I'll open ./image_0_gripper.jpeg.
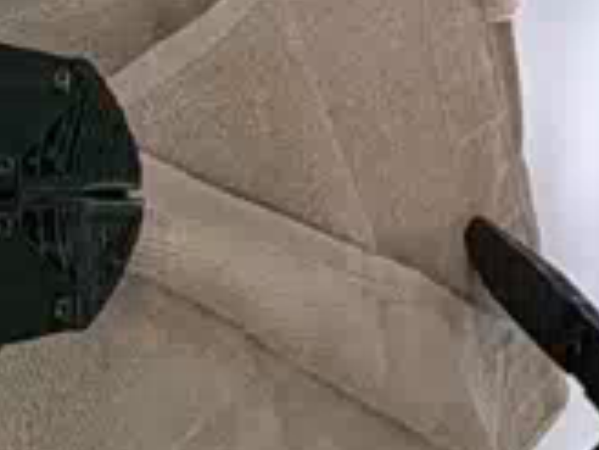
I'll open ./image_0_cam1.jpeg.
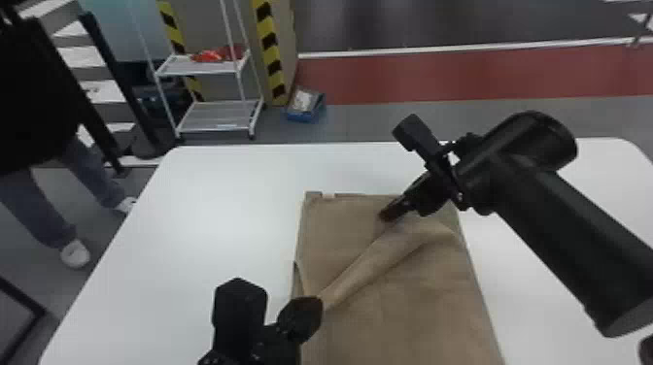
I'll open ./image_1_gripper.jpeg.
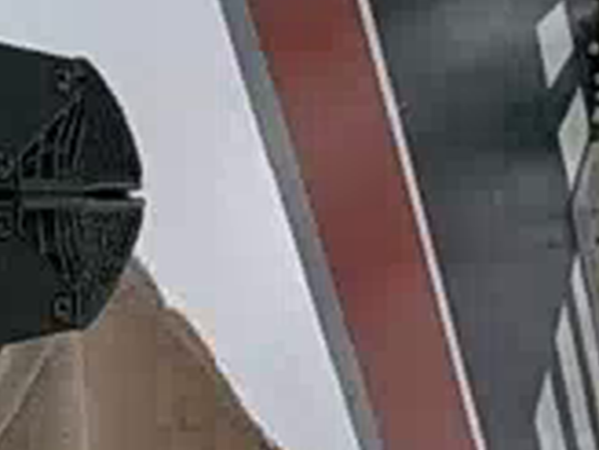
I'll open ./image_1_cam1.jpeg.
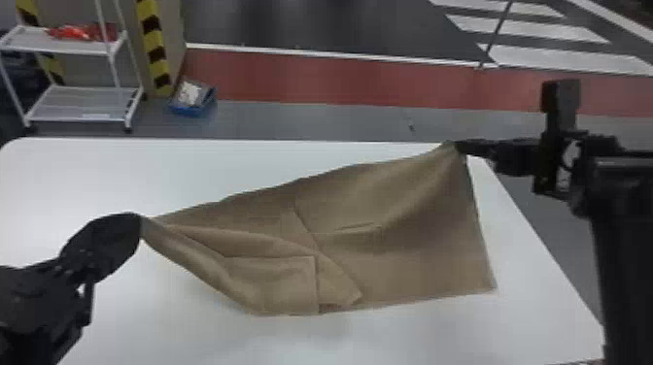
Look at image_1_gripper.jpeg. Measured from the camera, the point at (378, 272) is 2.906 m away.
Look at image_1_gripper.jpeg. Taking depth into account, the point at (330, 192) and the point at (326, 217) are 0.105 m apart.
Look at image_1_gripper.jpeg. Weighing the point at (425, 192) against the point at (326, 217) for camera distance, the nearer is the point at (326, 217).
